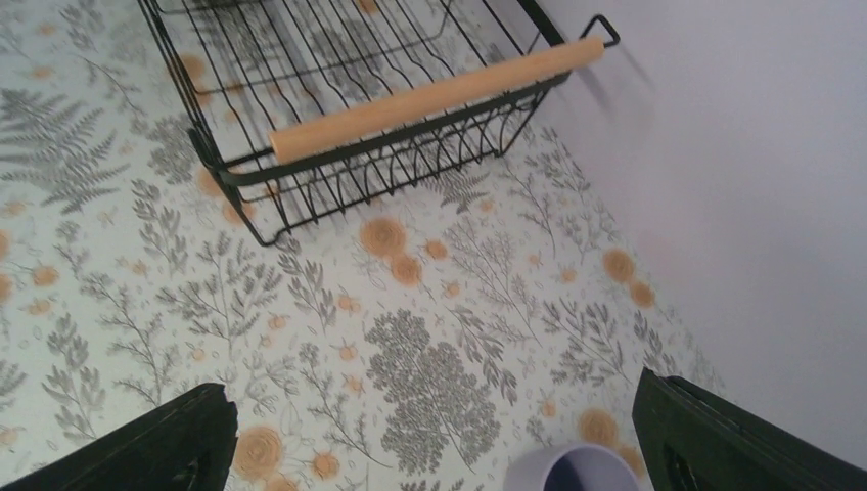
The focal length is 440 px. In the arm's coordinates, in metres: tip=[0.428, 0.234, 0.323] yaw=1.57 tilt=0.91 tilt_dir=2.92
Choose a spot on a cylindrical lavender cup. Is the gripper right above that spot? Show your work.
Cylindrical lavender cup: at (576, 465)
Where the gripper would land: (350, 440)
Offset right in the image: about 0.176 m
Offset up in the image: about -0.018 m
Image right, in the arm's axes = (cos(yaw), sin(yaw)) = (cos(1.57), sin(1.57)) = (0.001, 1.000)
Image up, in the arm's axes = (-sin(yaw), cos(yaw)) = (-1.000, 0.001)
Move = offset right * image right + offset up * image up = 0.176 * (0.001, 1.000) + (-0.018) * (-1.000, 0.001) = (0.018, 0.176) m
New position = tip + move = (0.428, 0.234) + (0.018, 0.176) = (0.446, 0.410) m
Distance to move = sqrt(0.018^2 + 0.176^2) = 0.177 m
Lined up (within 0.02 m)? 0.177 >= 0.02, so no
